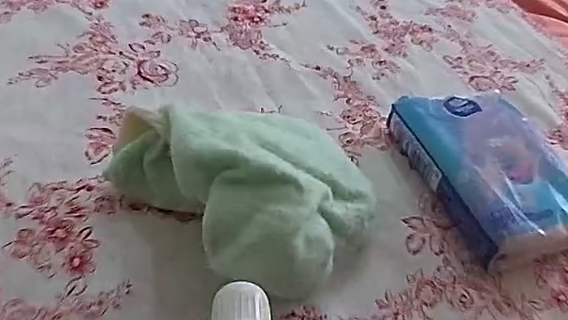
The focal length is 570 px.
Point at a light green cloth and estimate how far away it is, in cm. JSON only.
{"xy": [279, 192], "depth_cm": 14.3}
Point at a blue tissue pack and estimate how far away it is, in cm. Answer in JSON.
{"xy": [504, 188], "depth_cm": 17.3}
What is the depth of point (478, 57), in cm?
26.8
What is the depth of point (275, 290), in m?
0.146
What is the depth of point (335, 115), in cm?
21.9
